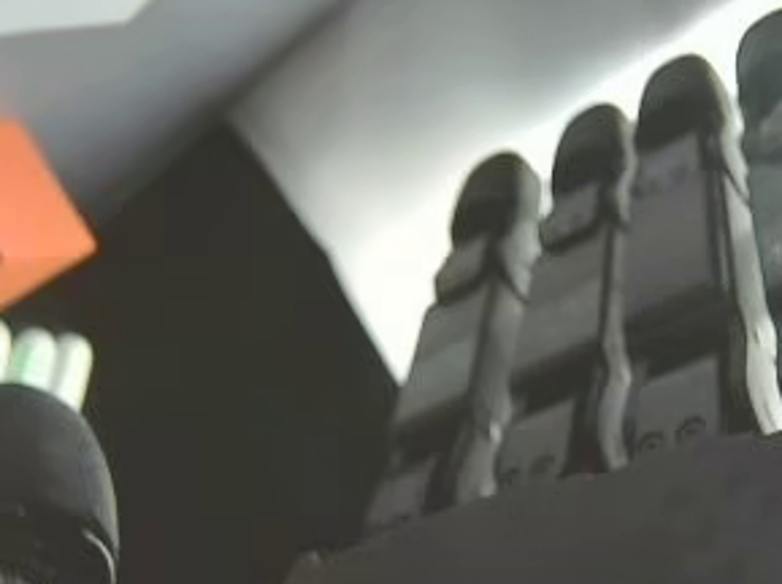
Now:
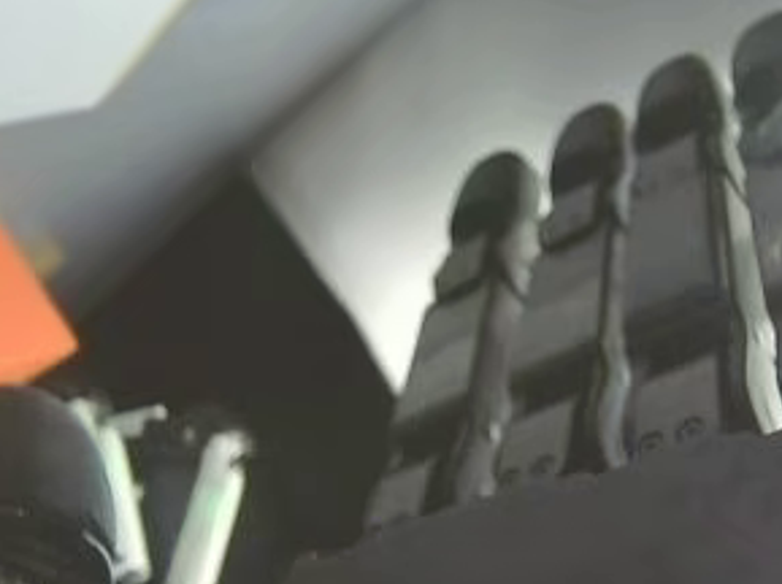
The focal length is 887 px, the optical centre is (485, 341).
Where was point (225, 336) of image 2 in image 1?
[202, 280]
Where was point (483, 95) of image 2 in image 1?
[465, 41]
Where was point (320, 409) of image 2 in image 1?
[295, 349]
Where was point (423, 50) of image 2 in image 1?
out of view
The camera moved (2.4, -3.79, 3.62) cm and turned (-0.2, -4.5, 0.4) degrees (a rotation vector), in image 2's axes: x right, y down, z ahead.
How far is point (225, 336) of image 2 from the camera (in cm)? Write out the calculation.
Same point in image 1: (202, 280)
Lens distortion: small
Corrected for the turn = (202, 280) rotated by (0.2, 4.5, -0.4) degrees = (277, 280)
Disparity in y = 280 - 336 = -56 px
Pixels from centre = 280 - 341 = -61 px
Depth = (focal length × move down - pixels from centre × move ahead) / disparity = (887 × (-3.79) - (-61) × 3.62) / (-56) = (-3361.73 - (-220.82)) / (-56) = -3140.91 / (-56) = 56.1 cm
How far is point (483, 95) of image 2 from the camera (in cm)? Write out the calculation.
Same point in image 1: (465, 41)
Lens distortion: small
Corrected for the turn = (465, 41) rotated by (0.2, 4.5, -0.4) degrees = (533, 37)
Disparity in y = 37 - 95 = -58 px
Pixels from centre = 37 - 341 = -304 px
Depth = (focal length × move down - pixels from centre × move ahead) / disparity = (887 × (-3.79) - (-304) × 3.62) / (-58) = (-3361.73 - (-1100.48)) / (-58) = -2261.25 / (-58) = 39.0 cm
